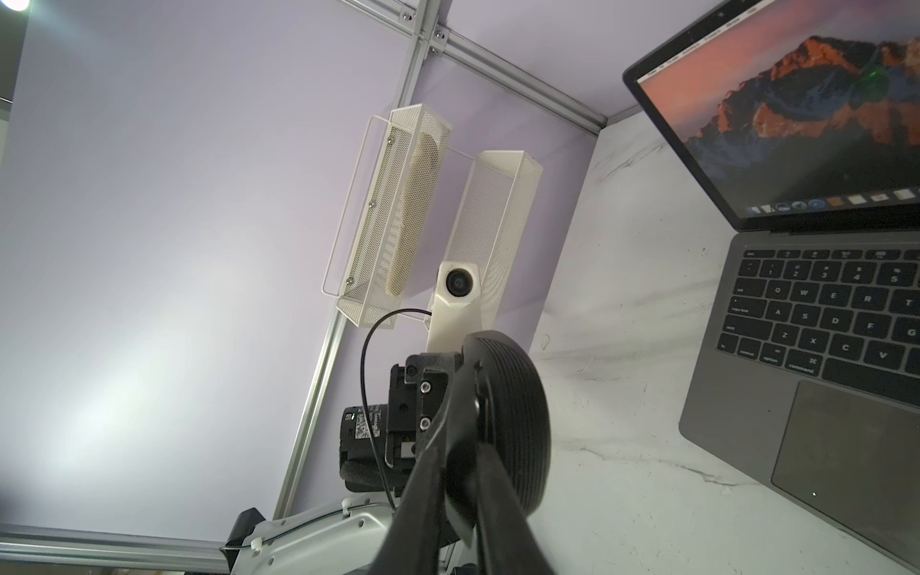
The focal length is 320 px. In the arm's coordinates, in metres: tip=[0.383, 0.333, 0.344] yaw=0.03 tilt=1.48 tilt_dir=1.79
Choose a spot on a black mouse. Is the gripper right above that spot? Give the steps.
Black mouse: at (520, 397)
Going straight down, the gripper lands at: (538, 484)
Gap right in the image ≈ 0.013 m, after correcting for the viewing angle (in raw pixels, the point is left of the landing spot)
Gap up in the image ≈ 0.019 m
Image right, in the arm's axes = (cos(yaw), sin(yaw)) = (cos(0.03), sin(0.03)) = (1.000, 0.030)
Image up, in the arm's axes = (-sin(yaw), cos(yaw)) = (-0.030, 1.000)
Move = gap right · image right + gap up · image up = 0.013 · (1.000, 0.030) + 0.019 · (-0.030, 1.000) = (0.012, 0.019) m
Target = tip + move = (0.383, 0.333) + (0.012, 0.019) = (0.395, 0.352) m
Distance to move = √(0.012² + 0.019²) = 0.022 m
Lined up (within 0.02 m)? 0.022 ≥ 0.02, so no
